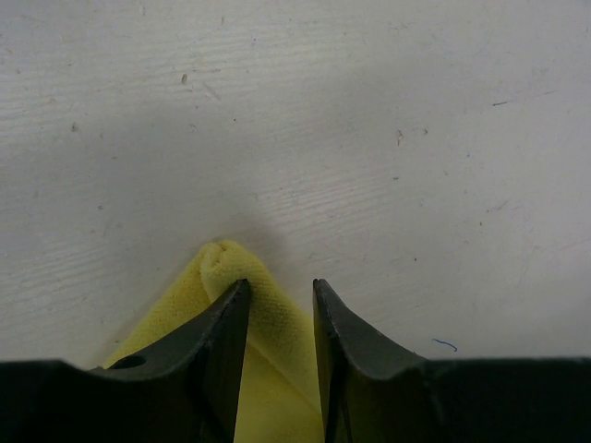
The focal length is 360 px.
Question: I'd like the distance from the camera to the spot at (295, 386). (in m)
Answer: 0.178 meters

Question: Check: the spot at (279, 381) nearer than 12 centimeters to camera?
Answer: No

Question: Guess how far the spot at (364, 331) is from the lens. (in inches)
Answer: 3.6 inches

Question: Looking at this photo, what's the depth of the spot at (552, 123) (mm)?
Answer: 204 millimeters

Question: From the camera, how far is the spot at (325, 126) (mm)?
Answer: 162 millimeters

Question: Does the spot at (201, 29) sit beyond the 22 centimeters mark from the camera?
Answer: No

